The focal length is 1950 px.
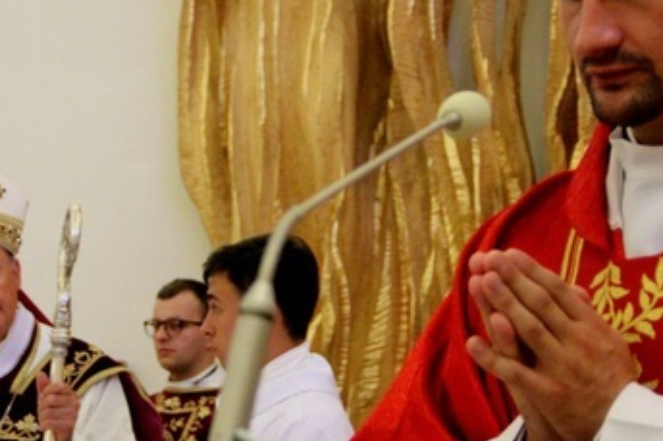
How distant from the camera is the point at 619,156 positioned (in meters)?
2.61

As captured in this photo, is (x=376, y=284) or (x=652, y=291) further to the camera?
(x=376, y=284)

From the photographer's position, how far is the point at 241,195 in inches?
253

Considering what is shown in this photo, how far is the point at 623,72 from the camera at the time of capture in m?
2.37

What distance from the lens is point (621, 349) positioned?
2193 millimetres

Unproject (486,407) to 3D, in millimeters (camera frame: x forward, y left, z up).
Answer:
(2534, -201, -243)

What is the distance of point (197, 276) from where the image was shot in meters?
7.01

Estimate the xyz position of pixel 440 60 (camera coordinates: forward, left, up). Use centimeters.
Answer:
(614, -34, 50)

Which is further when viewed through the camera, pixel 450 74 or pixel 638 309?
pixel 450 74

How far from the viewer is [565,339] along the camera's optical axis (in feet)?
7.12

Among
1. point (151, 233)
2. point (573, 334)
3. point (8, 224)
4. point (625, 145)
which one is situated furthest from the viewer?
point (151, 233)

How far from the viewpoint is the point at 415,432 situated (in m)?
2.54

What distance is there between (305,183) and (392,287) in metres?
0.45

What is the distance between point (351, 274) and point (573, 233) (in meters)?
3.51

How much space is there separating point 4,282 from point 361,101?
140 centimetres

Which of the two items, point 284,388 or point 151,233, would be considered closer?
point 284,388

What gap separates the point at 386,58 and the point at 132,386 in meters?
1.50

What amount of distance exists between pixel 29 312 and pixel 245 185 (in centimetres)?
93

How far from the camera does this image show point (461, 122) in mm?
1716

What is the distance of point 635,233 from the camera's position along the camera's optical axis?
8.42 feet

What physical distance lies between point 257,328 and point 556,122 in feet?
14.9

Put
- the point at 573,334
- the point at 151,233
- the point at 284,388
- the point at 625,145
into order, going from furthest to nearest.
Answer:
1. the point at 151,233
2. the point at 284,388
3. the point at 625,145
4. the point at 573,334

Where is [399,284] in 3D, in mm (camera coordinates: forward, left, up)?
(6115, -214, -199)
